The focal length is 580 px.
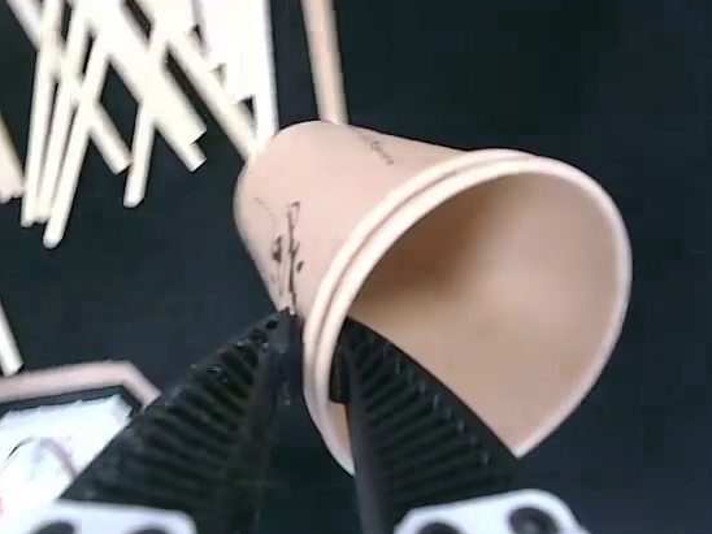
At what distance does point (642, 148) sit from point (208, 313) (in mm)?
194

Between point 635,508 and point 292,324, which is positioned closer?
point 292,324

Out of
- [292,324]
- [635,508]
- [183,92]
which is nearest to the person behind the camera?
[292,324]

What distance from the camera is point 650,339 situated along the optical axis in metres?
0.274

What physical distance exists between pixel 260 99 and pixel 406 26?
61mm

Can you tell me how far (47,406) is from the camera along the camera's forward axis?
252 millimetres

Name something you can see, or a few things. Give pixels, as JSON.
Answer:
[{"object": "paper cup", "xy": [430, 273]}]

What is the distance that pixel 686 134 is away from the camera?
0.797ft

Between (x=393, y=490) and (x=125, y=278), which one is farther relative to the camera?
(x=125, y=278)

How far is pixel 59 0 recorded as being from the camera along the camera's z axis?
20.4 cm

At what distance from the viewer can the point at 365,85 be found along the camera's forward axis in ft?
0.730

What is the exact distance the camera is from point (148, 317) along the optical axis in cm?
24.5

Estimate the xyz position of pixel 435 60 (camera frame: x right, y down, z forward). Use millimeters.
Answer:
(30, -79, 222)

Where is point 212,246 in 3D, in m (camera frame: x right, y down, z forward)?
(-0.058, -0.008, 0.238)

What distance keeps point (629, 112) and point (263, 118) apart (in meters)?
0.147

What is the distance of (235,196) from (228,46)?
55 millimetres

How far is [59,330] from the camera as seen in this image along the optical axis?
243 millimetres

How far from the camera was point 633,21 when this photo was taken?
0.224 meters
